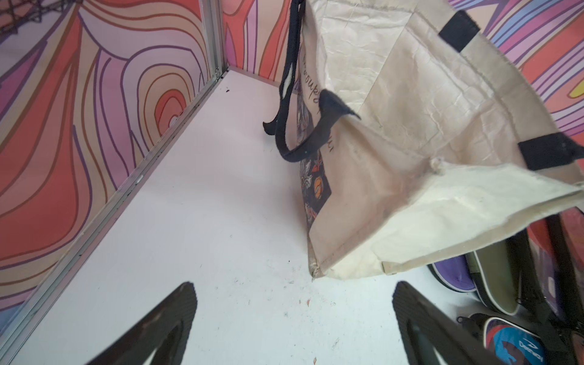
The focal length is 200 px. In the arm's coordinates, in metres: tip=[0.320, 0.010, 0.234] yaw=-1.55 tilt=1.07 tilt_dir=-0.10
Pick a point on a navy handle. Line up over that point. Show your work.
Navy handle: pixel (335, 106)
Going straight down, the gripper lands at: (257, 314)
Error right in the picture ≈ 0.032 m
Error up in the picture ≈ 0.120 m
Picture right, in the arm's axes = (cos(yaw), sin(yaw)) = (cos(-1.55), sin(-1.55)) = (0.021, -1.000)
Picture up, in the arm's axes = (-sin(yaw), cos(yaw)) = (1.000, 0.021)
Move = error right × picture right + error up × picture up = 0.032 × (0.021, -1.000) + 0.120 × (1.000, 0.021) = (0.121, -0.029) m
Target = tip + move = (0.320, 0.010) + (0.121, -0.029) = (0.441, -0.019) m
Distance to move = √(0.121² + (-0.029)²) = 0.124 m
Lined up to begin with (within 0.02 m)? 0.124 ≥ 0.02, so no
